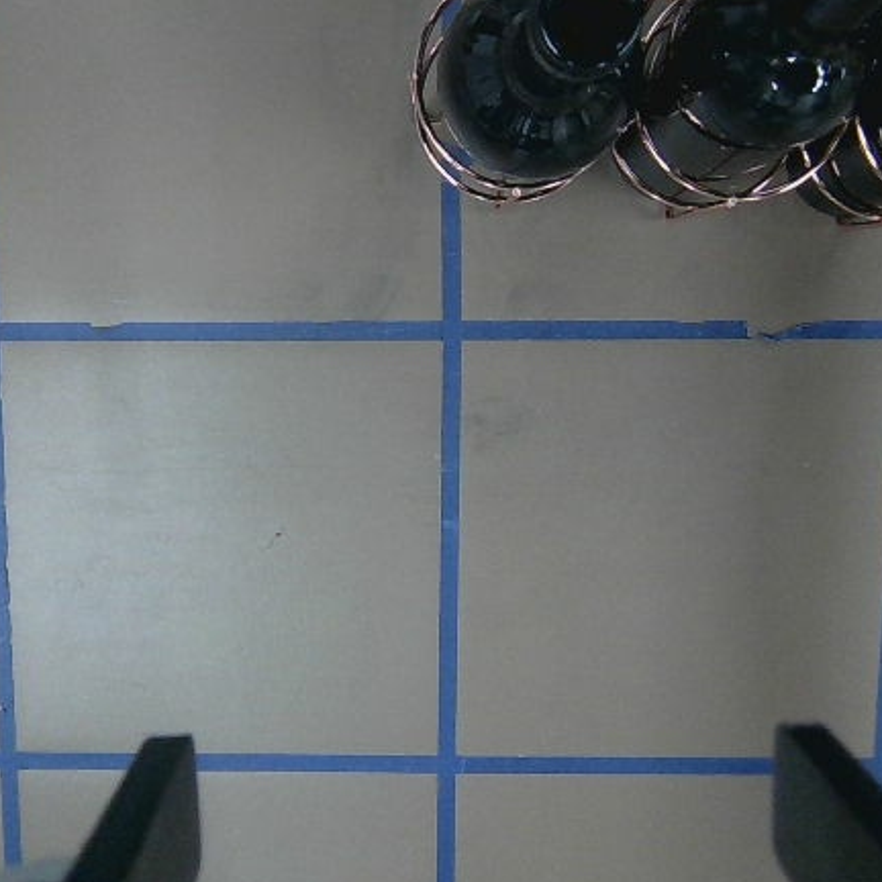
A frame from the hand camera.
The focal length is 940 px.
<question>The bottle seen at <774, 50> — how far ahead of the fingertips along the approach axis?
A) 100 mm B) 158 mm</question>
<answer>B</answer>
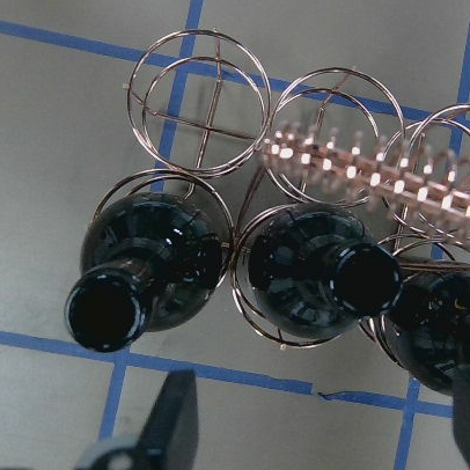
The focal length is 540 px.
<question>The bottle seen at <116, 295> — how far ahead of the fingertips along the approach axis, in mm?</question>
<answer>20 mm</answer>
